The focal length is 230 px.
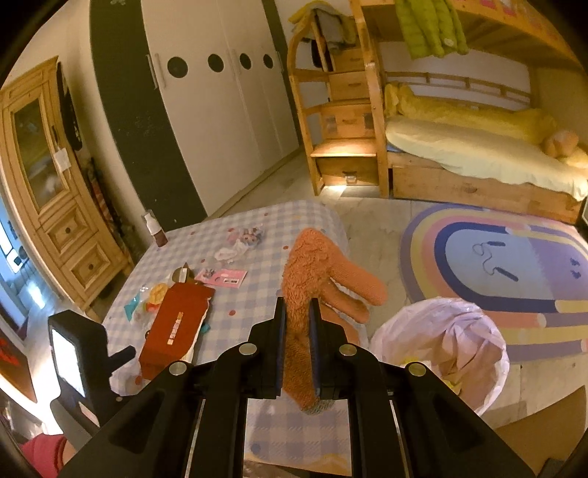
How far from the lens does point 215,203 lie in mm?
1474

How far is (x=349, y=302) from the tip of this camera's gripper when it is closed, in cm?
3.2

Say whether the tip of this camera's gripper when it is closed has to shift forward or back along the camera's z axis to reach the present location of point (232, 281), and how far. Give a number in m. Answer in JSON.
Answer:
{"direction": "forward", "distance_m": 0.202}

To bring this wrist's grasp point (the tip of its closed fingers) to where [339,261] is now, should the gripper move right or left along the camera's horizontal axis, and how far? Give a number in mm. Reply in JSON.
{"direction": "right", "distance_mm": 23}

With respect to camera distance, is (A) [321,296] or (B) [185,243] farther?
(B) [185,243]

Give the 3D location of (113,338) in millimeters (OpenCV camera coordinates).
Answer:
(-321, 153, 276)

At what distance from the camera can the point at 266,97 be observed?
175.1 cm

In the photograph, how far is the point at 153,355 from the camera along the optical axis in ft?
0.72

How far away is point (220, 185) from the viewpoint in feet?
4.88

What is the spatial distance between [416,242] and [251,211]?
29.40 inches

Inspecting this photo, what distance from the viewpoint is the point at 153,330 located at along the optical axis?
0.807 ft

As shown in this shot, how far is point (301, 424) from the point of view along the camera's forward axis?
0.16 m

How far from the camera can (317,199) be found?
4.644 ft

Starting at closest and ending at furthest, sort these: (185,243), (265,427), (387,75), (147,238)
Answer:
(265,427) < (185,243) < (147,238) < (387,75)

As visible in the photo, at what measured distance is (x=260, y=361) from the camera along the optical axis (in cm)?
7.1

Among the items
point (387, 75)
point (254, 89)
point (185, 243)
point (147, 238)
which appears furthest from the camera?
point (387, 75)

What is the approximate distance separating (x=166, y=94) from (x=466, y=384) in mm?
1708

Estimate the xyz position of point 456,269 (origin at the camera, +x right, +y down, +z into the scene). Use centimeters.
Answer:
(62.9, 7.6, 72.9)

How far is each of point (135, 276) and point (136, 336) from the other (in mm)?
193

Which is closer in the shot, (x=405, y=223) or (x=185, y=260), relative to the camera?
(x=185, y=260)

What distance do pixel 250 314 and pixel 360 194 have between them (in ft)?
4.07

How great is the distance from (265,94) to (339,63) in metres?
0.77

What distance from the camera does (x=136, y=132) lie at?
84.5 cm

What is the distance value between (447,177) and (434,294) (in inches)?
27.63

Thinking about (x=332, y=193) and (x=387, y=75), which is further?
(x=387, y=75)

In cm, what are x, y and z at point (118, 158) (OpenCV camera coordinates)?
(-90.7, -46.8, 81.6)

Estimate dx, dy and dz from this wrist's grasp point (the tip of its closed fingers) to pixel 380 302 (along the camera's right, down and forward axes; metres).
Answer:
(0.051, -0.004, 0.005)
